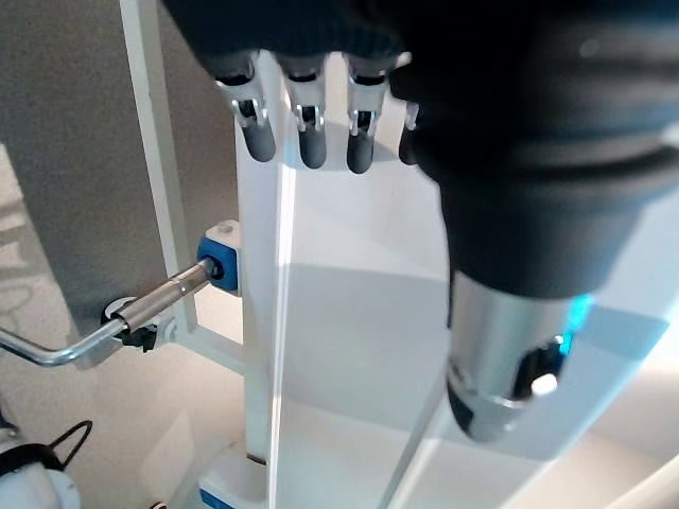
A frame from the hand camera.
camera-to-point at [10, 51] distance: 38.0 cm
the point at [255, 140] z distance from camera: 15.1 cm
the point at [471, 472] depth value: 20.9 cm
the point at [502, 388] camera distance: 8.0 cm
